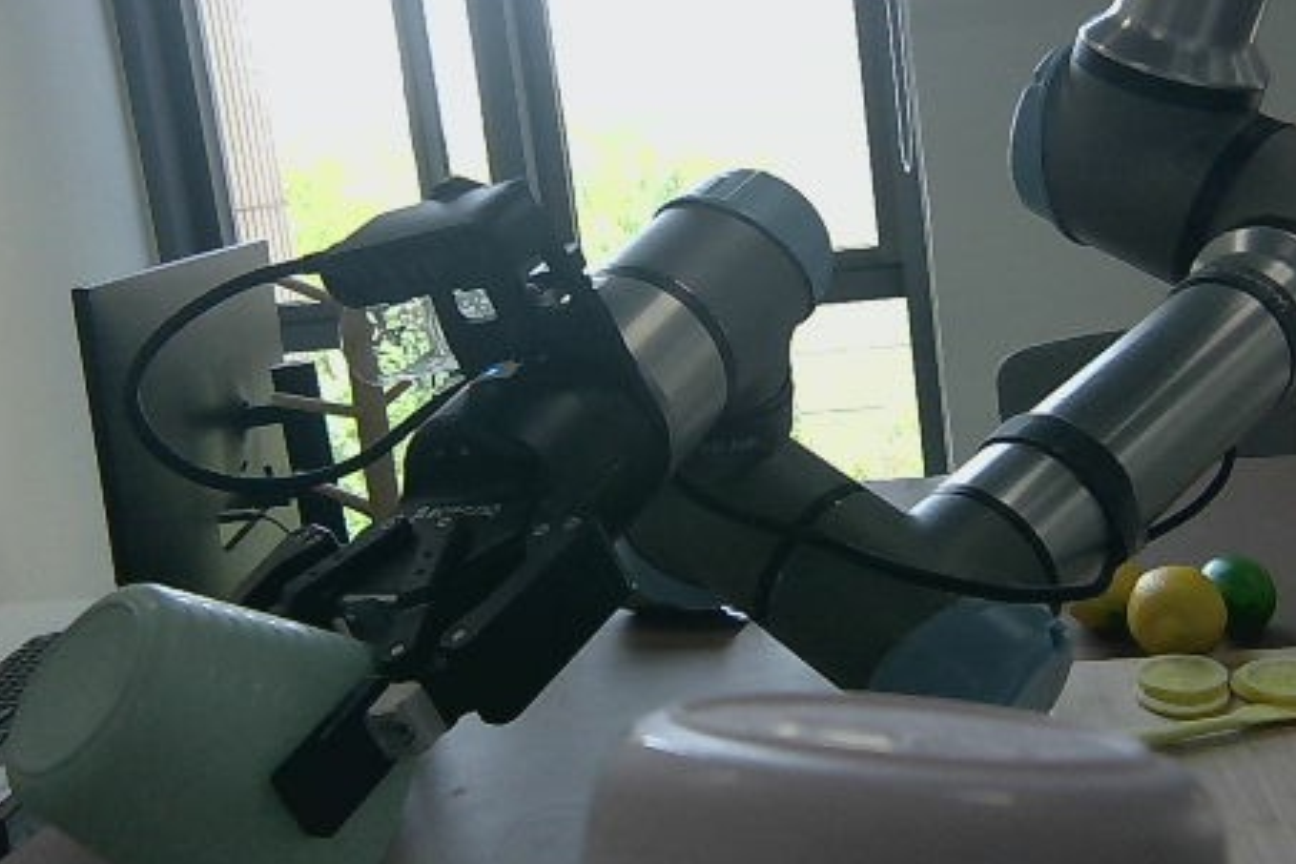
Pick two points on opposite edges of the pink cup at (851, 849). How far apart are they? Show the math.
Physical size ≈ 4.5 cm
Endpoints: (585, 849), (1225, 849)
Size in pixels = 1225 - 585 = 640 px
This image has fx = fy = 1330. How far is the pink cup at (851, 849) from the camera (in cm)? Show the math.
Distance = focal length * physical size / size in pixels = 1330 * 4.5 / 640 = 9.4 cm
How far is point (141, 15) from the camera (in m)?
3.079
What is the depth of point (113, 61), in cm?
305.5
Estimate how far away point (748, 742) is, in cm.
9.7
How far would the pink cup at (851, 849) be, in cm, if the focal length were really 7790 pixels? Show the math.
Distance = focal length * physical size / size in pixels = 7790 * 4.5 / 640 = 54.8 cm
